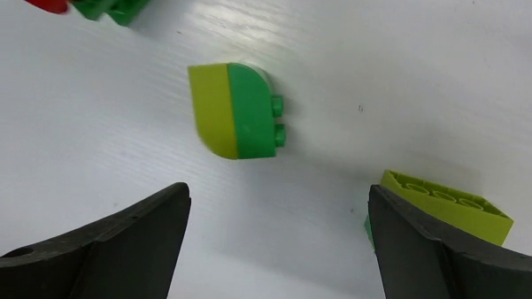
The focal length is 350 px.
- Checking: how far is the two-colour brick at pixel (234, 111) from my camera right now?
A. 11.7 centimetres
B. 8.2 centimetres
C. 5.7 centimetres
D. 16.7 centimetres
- D
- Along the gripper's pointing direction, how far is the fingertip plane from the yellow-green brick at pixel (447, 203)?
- 1.1 centimetres
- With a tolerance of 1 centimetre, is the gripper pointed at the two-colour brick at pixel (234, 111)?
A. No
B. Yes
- A
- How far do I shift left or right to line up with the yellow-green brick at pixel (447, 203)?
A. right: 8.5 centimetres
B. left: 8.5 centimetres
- A
